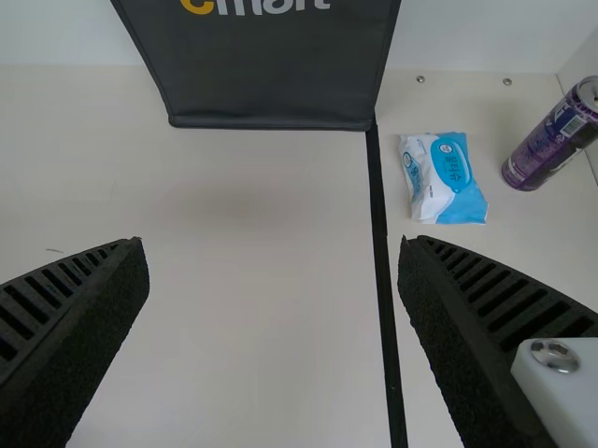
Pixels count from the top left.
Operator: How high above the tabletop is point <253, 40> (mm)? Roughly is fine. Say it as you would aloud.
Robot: One hundred forty-three millimetres.
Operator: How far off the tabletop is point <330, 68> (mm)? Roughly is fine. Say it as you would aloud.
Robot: One hundred five millimetres.
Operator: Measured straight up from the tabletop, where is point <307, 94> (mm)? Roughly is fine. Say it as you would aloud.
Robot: Sixty-one millimetres.
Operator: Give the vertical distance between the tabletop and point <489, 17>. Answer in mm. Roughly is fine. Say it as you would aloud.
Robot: Ninety-one millimetres.
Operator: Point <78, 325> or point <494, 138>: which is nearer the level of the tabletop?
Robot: Point <494, 138>.
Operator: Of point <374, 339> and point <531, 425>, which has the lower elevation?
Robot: Point <374, 339>.
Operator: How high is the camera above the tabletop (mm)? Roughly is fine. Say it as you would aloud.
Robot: Four hundred thirty-three millimetres.
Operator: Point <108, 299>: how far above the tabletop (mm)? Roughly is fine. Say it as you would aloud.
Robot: Three hundred forty-four millimetres.
